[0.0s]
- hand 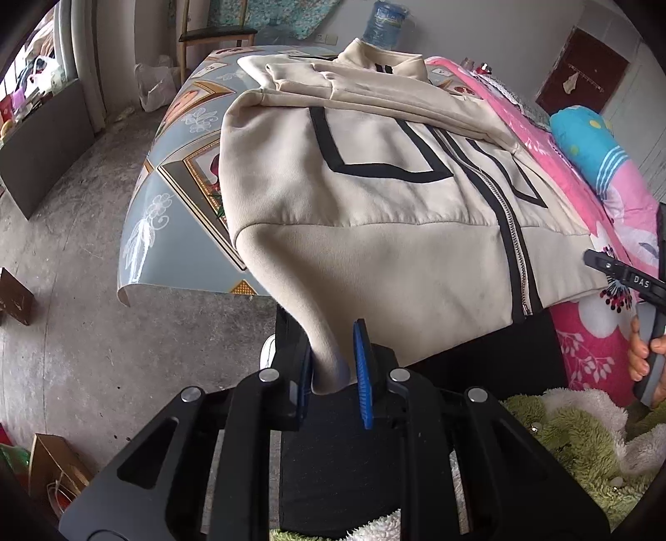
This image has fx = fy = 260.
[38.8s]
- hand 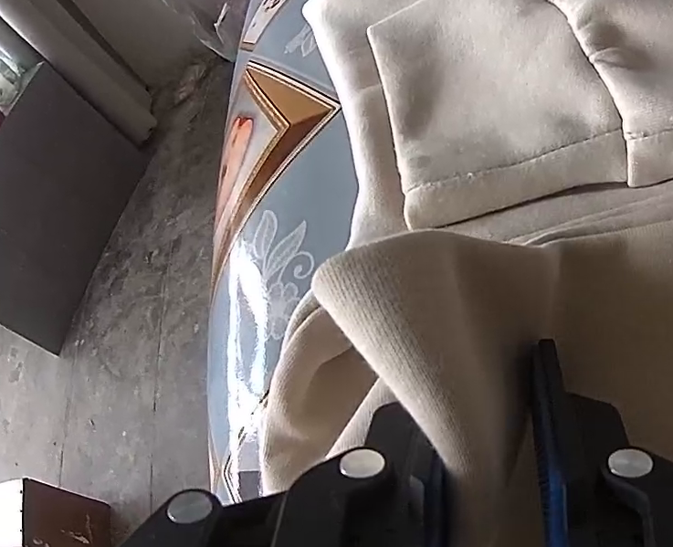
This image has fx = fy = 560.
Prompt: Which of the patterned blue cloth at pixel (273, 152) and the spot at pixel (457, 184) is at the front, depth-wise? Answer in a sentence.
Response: The patterned blue cloth at pixel (273, 152) and the spot at pixel (457, 184) differ in depth, and the closer of them is the spot at pixel (457, 184).

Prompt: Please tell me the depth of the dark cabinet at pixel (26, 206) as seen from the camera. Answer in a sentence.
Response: From the viewpoint of this photo, the dark cabinet at pixel (26, 206) is 115.5 cm away.

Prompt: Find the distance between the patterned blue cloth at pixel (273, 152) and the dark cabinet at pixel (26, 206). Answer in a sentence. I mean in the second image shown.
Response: Measured point to point, the patterned blue cloth at pixel (273, 152) and the dark cabinet at pixel (26, 206) are 115.0 cm apart.

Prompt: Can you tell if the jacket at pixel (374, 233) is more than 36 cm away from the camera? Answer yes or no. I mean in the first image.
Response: No.

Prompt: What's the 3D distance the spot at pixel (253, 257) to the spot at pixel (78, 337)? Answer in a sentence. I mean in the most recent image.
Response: The direct distance between the spot at pixel (253, 257) and the spot at pixel (78, 337) works out to 117.4 cm.

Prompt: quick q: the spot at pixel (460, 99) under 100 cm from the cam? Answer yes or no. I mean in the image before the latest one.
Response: Yes.

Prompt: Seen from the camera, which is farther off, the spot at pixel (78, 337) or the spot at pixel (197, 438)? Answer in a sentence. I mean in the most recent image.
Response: Of the spot at pixel (78, 337) and the spot at pixel (197, 438), the one farther from the camera is the spot at pixel (78, 337).

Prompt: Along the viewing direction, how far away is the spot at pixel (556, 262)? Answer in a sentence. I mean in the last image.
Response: The z-distance from the camera to the spot at pixel (556, 262) is 12.1 cm.

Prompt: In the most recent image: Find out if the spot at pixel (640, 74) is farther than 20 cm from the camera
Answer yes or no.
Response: No.

